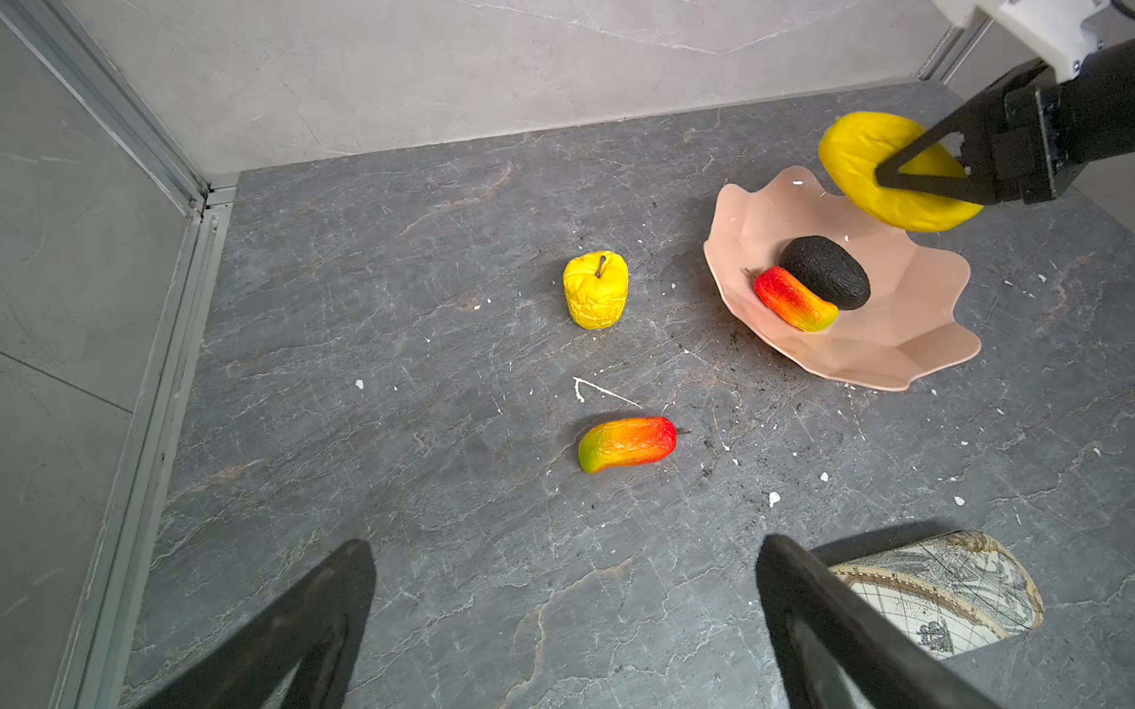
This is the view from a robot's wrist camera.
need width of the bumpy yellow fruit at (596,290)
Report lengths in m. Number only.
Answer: 0.059
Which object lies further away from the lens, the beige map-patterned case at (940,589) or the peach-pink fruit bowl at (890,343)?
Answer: peach-pink fruit bowl
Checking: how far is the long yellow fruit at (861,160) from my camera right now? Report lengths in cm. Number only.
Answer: 31.9
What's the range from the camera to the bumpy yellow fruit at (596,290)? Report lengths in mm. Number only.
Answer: 363
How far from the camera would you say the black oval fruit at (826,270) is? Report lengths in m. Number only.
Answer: 0.395
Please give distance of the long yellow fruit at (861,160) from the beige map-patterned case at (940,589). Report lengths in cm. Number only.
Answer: 30.7
